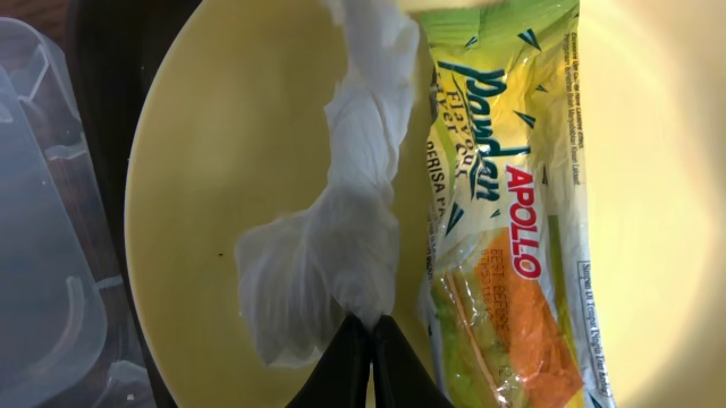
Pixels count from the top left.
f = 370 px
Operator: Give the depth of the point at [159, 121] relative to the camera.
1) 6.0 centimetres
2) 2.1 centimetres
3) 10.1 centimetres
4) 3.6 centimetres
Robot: 3
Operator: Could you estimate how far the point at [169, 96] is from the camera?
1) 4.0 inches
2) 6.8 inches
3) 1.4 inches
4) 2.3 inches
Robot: 1
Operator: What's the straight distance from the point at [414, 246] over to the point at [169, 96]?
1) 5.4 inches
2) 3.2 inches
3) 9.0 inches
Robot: 2
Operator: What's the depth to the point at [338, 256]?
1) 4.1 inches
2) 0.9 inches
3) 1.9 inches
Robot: 1
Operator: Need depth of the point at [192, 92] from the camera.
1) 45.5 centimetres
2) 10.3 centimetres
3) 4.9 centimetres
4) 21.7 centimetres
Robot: 2
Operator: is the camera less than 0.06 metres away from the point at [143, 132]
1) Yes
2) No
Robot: 2
